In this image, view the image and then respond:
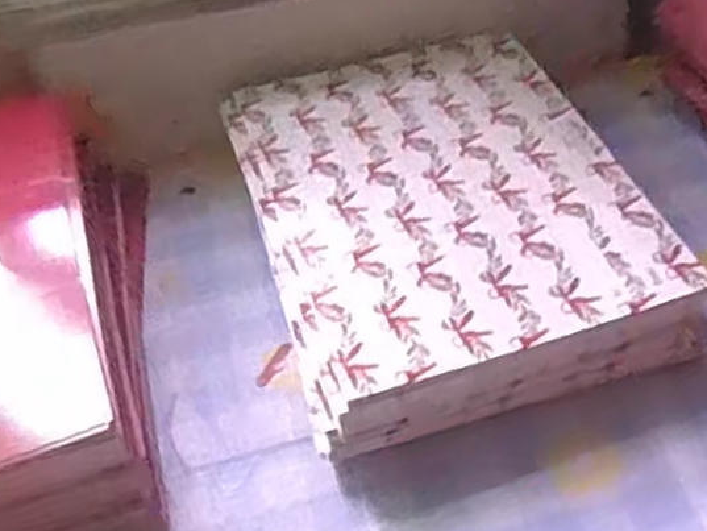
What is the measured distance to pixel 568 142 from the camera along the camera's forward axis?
540 millimetres

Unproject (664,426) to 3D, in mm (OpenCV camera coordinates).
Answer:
(140, 72, 443)

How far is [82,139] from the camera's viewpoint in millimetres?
610

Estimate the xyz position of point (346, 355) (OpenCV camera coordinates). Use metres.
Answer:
(-0.002, 0.039, 0.447)

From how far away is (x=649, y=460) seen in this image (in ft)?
1.423

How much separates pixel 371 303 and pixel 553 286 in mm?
84

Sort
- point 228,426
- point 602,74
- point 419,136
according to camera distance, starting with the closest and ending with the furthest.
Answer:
point 228,426, point 419,136, point 602,74

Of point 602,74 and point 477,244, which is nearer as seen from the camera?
point 477,244

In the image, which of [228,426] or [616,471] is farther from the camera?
[228,426]

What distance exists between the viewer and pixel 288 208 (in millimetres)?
529

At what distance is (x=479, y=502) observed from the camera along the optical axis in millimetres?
433

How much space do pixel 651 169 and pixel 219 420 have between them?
11.85 inches

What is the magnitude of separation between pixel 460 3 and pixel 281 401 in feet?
1.067

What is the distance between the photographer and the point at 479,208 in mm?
511

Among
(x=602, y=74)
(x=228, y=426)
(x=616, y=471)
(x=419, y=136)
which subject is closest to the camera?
(x=616, y=471)

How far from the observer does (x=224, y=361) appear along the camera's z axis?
1.718ft

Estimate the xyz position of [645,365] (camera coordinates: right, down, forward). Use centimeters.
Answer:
(13.7, 4.7, 46.4)

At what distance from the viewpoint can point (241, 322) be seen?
0.543 m

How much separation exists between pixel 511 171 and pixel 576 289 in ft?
0.305

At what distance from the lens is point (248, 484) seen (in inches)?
18.18

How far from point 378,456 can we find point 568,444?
3.37 inches

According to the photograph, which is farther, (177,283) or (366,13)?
(366,13)
